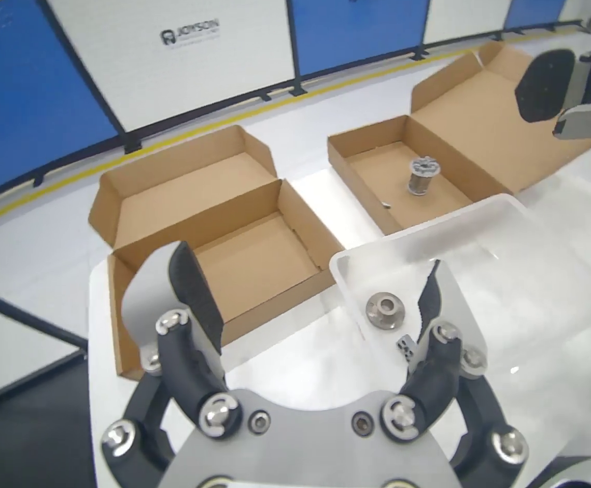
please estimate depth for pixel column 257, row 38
65.1 inches
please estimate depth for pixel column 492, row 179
16.5 inches
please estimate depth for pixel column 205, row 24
58.5 inches
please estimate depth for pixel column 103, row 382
12.9 inches
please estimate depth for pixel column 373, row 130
22.7 inches
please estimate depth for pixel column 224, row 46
63.2 inches
